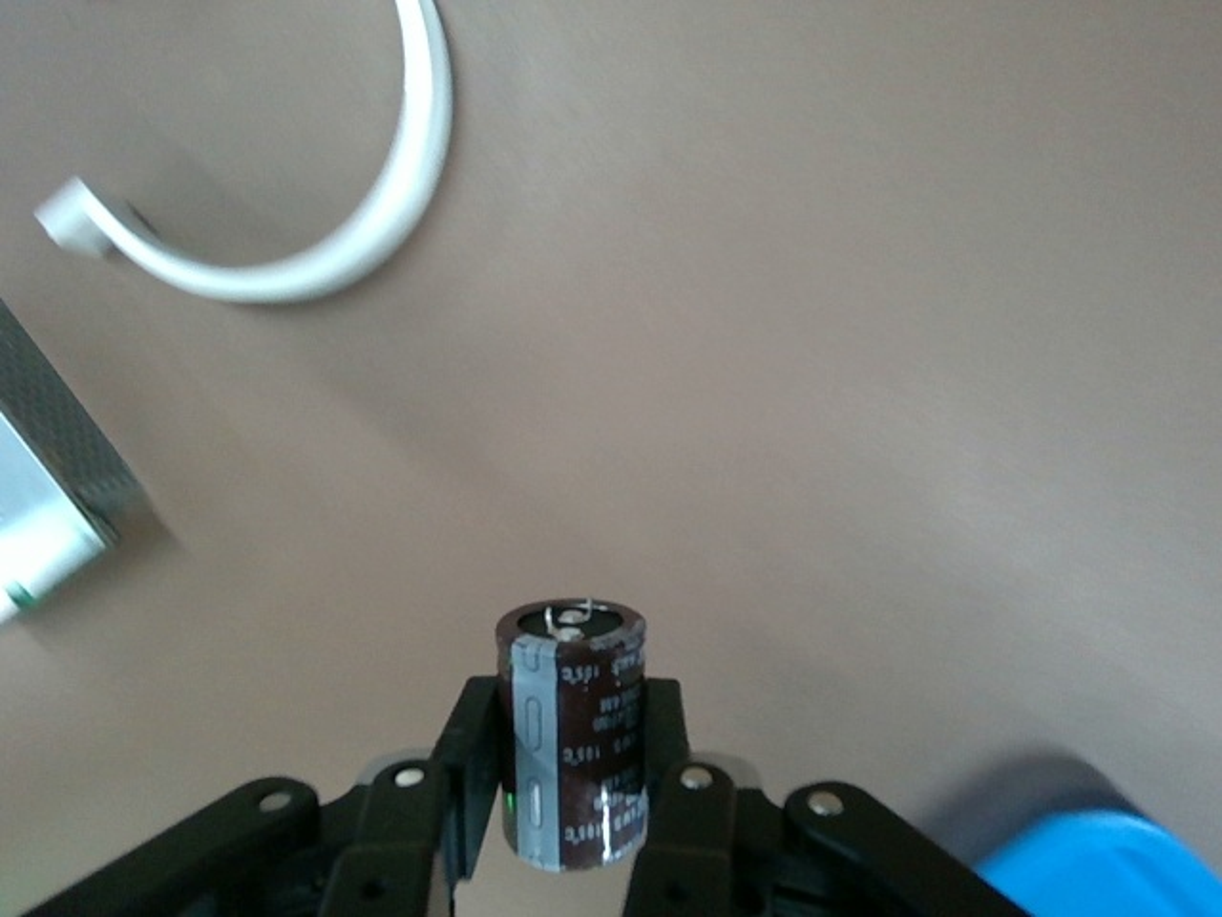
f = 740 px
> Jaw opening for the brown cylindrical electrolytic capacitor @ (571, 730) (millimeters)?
27 mm
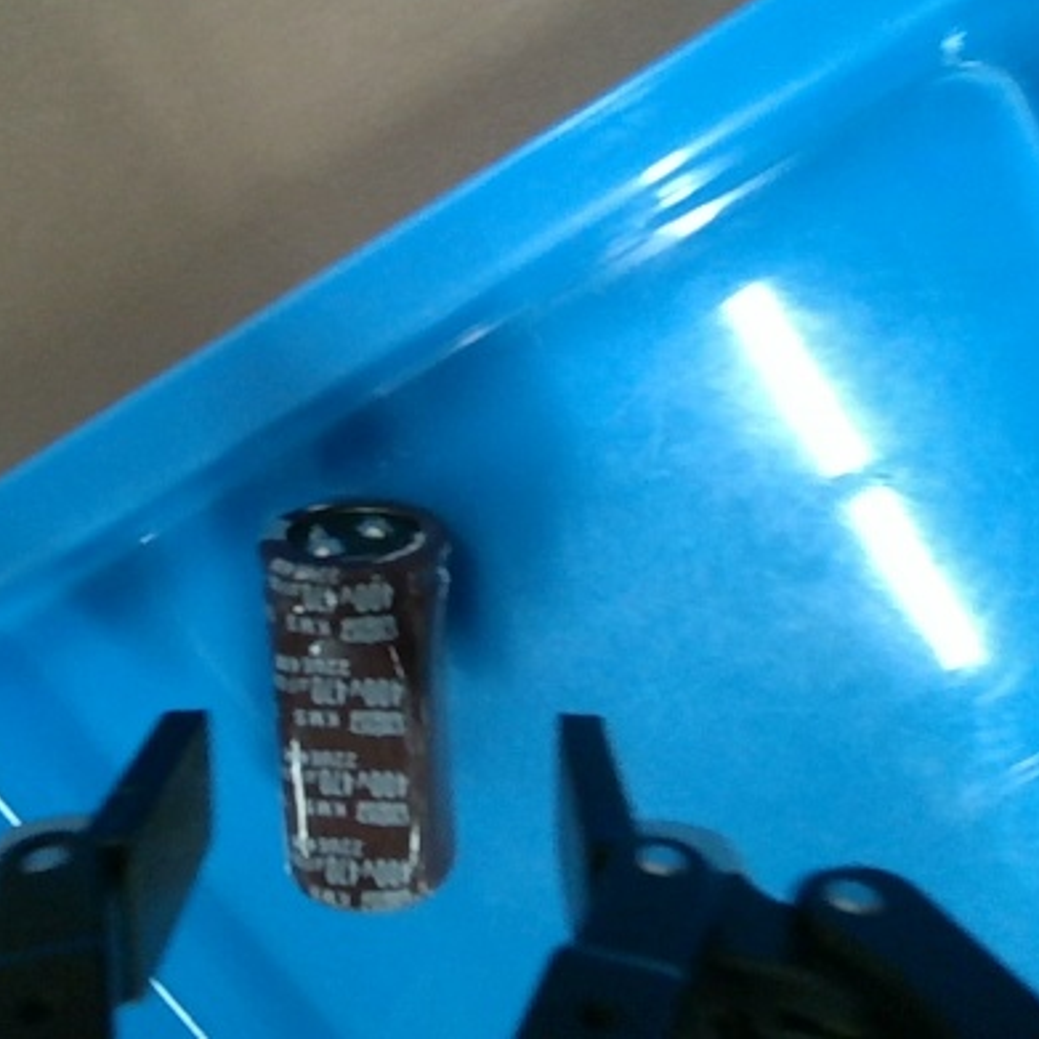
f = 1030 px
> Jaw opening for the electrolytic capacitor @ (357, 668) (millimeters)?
25 mm
